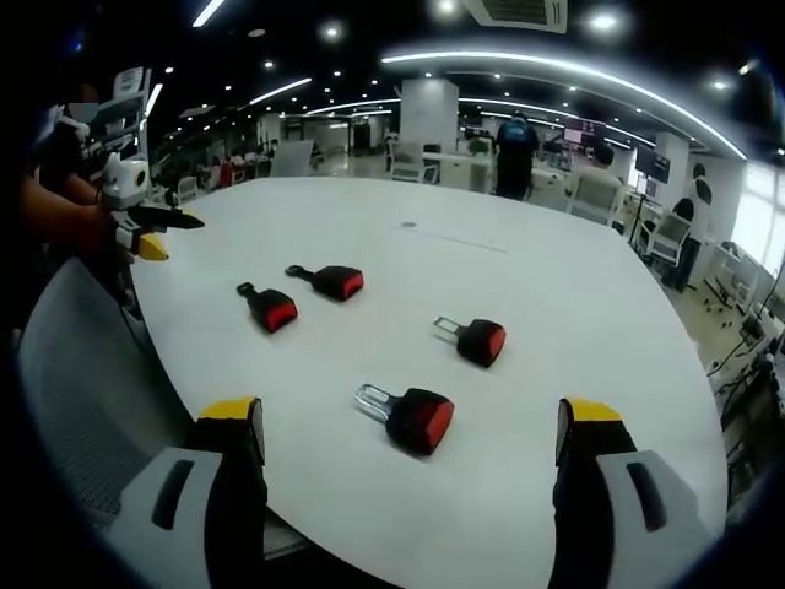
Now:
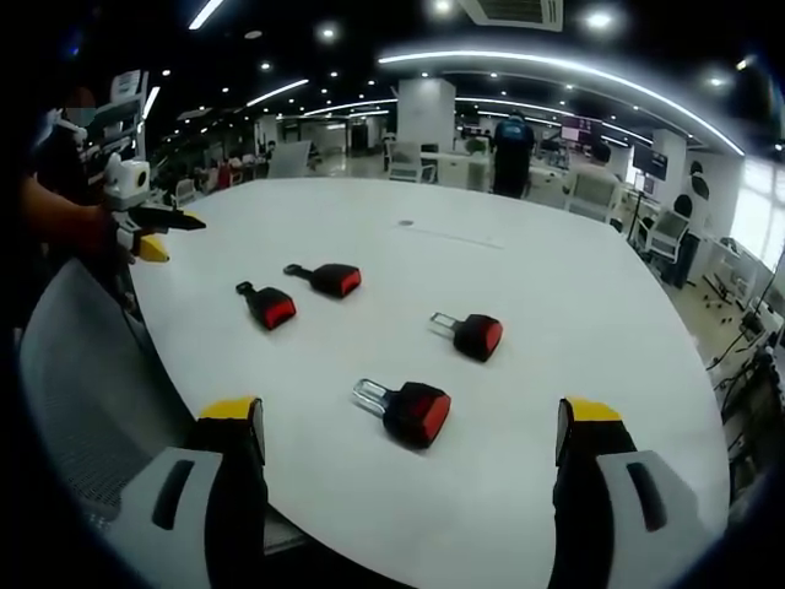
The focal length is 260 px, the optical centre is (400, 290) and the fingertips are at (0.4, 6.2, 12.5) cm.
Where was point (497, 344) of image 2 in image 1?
[500, 350]
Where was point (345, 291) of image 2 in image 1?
[347, 294]
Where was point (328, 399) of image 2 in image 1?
[329, 402]
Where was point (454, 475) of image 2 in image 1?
[455, 480]
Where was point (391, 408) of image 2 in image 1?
[394, 415]
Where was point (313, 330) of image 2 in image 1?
[315, 333]
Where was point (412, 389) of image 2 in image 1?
[416, 396]
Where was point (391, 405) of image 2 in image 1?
[395, 411]
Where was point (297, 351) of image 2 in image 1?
[298, 353]
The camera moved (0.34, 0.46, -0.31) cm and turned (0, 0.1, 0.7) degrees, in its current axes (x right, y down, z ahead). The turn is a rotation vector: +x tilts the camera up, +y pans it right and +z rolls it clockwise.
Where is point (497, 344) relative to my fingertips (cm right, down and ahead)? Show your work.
In image 1: (500, 350)
Lens distortion: small
Without the rotation = (500, 350) rotated by (0, -0.1, -0.7) degrees = (500, 349)
Shift in y = 349 − 344 = 5 px, too small to triangulate
Estimated depth ≈ 28.9 cm
Right of the camera ≈ 11.5 cm
Down from the camera ≈ 6.4 cm
From the fingertips = (right, down, depth) − fingertips = (11.5, 6.4, 28.9) − (0.4, 6.2, 12.5) = (11.1, 0.2, 16.4) cm
Between the fingers? no
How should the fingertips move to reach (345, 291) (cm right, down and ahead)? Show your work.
In image 1: (347, 294)
Lens distortion: small
Without the rotation = (347, 294) rotated by (0, -0.1, -0.7) degrees = (347, 295)
Shift in y = 295 − 291 = 4 px, too small to triangulate
Estimated depth ≈ 37.4 cm
Right of the camera ≈ -8.1 cm
Down from the camera ≈ 0.2 cm
From the fingertips = (right, down, depth) − fingertips = (-8.1, 0.2, 37.4) − (0.4, 6.2, 12.5) = (-8.5, -6.0, 24.9) cm
Between the fingers? no
